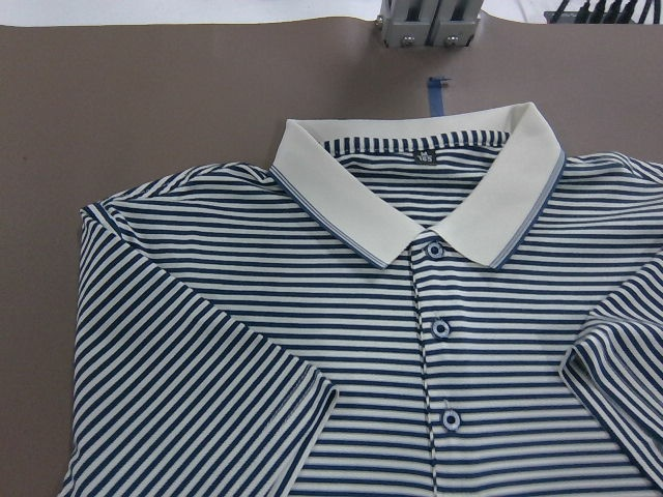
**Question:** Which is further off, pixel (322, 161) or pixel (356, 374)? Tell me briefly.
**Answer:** pixel (322, 161)

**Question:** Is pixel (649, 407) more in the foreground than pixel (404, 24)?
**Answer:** yes

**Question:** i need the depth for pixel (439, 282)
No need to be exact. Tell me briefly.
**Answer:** About 29 cm.

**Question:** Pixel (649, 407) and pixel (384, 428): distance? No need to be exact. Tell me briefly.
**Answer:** It's about 15 cm.

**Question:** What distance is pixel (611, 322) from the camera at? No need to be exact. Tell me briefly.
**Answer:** It's 28 cm away.

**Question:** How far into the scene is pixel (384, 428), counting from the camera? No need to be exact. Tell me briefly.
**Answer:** Maybe 26 cm.

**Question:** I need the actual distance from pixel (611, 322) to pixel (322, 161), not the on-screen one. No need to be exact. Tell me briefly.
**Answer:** Just about 20 cm.

